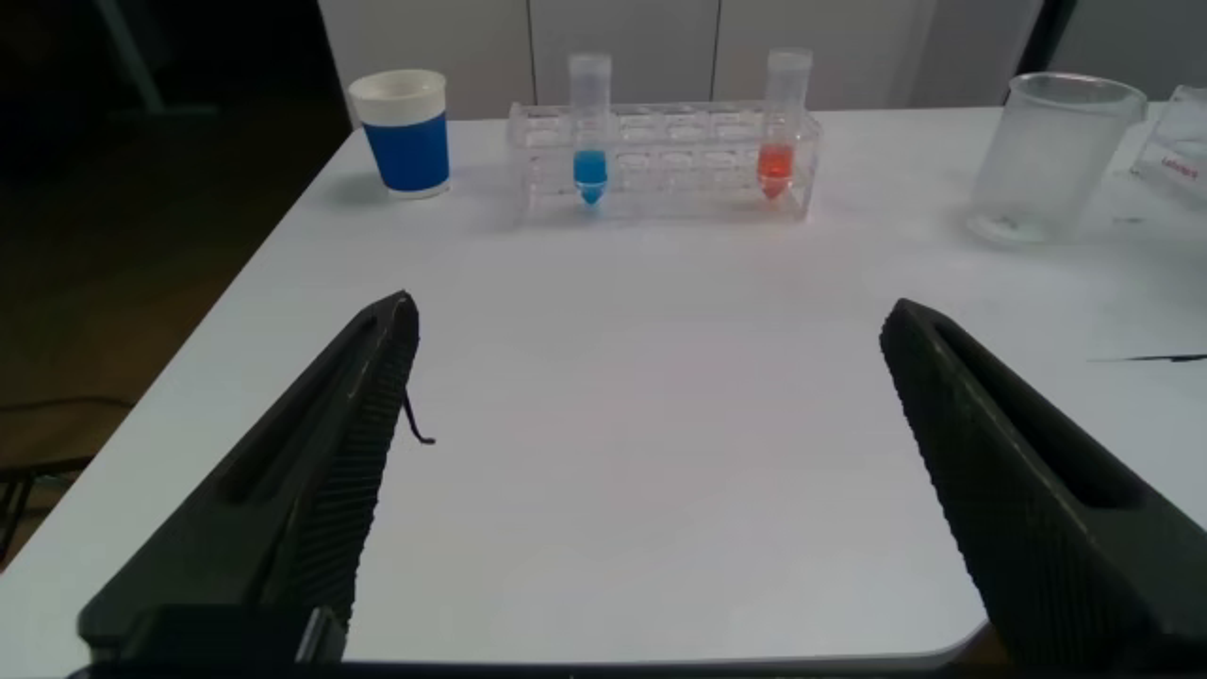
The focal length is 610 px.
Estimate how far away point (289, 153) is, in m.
2.545
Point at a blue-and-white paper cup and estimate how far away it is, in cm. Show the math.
Pixel: (412, 149)
Edge pixels: (396, 70), (402, 196)
Span in pixels = √((402 − 396)² + (196 − 70)²) = 126 px
Real span ≈ 10.7 cm
Depth = focal length × real span / span in pixels = 610 × 10.7 / 126 = 51.8 cm
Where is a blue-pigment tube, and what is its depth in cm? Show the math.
Pixel: (589, 65)
Edge pixels: (590, 55), (590, 204)
Span in pixels = 204 − 55 = 149 px
Real span ≈ 11.0 cm
Depth = focal length × real span / span in pixels = 610 × 11.0 / 149 = 45.0 cm
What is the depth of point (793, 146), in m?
0.465
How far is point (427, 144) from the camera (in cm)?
50.6
